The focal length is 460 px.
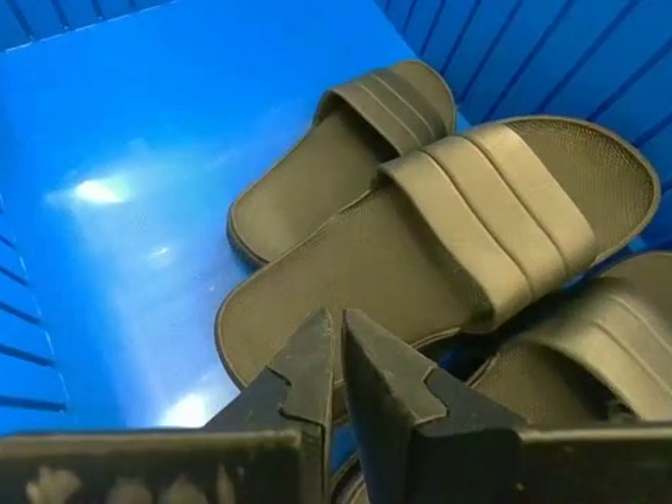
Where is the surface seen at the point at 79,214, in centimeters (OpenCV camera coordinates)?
(-19.8, -2.9, 33.8)

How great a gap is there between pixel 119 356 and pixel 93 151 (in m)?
0.170

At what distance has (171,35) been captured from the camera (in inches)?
16.37

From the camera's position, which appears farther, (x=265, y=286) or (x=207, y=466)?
(x=265, y=286)

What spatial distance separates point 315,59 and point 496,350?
311 mm

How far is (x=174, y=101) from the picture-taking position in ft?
1.277

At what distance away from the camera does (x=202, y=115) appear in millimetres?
388

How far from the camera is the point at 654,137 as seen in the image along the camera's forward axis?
0.947 ft

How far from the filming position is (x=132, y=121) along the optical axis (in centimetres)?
37.6

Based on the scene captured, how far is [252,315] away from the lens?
283 mm

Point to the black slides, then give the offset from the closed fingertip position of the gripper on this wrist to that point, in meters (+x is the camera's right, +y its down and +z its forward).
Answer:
(445, 266), offset (0.055, -0.010, 0.139)

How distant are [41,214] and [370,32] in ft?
1.121

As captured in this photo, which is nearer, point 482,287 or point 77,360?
point 482,287

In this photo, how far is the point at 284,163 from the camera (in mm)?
359

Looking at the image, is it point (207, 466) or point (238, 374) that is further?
point (238, 374)

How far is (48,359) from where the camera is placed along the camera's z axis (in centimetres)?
28.8

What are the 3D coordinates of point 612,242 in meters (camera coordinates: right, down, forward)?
(0.150, -0.005, 0.259)

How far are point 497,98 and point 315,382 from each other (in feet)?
1.203
